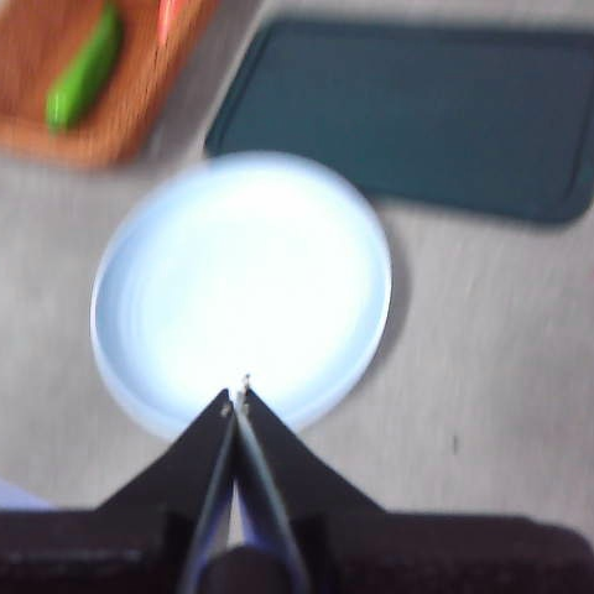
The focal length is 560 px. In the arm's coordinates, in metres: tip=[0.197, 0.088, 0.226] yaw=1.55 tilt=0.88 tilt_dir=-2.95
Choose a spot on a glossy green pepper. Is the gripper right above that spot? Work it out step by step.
Glossy green pepper: at (73, 92)
Where the gripper would land: (329, 525)
Gap right in the image: about -0.180 m
Gap up in the image: about 0.326 m
Image right, in the arm's axes = (cos(yaw), sin(yaw)) = (cos(1.55), sin(1.55)) = (0.021, 1.000)
Image up, in the arm's axes = (-sin(yaw), cos(yaw)) = (-1.000, 0.021)
Move = gap right * image right + gap up * image up = -0.180 * (0.021, 1.000) + 0.326 * (-1.000, 0.021) = (-0.330, -0.173) m
New position = tip + move = (0.197, 0.088) + (-0.330, -0.173) = (-0.133, -0.085) m
Distance to move = sqrt((-0.330)^2 + (-0.173)^2) = 0.373 m
Lined up (within 0.02 m)? 0.373 >= 0.02, so no
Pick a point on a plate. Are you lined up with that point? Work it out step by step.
Plate: at (249, 269)
Where the gripper would land: (329, 525)
Gap right in the image: about -0.042 m
Gap up in the image: about 0.165 m
Image right, in the arm's axes = (cos(yaw), sin(yaw)) = (cos(1.55), sin(1.55)) = (0.021, 1.000)
Image up, in the arm's axes = (-sin(yaw), cos(yaw)) = (-1.000, 0.021)
Move = gap right * image right + gap up * image up = -0.042 * (0.021, 1.000) + 0.165 * (-1.000, 0.021) = (-0.166, -0.039) m
New position = tip + move = (0.197, 0.088) + (-0.166, -0.039) = (0.031, 0.049) m
Distance to move = sqrt((-0.166)^2 + (-0.039)^2) = 0.171 m
Lined up (within 0.02 m)? 0.171 >= 0.02, so no
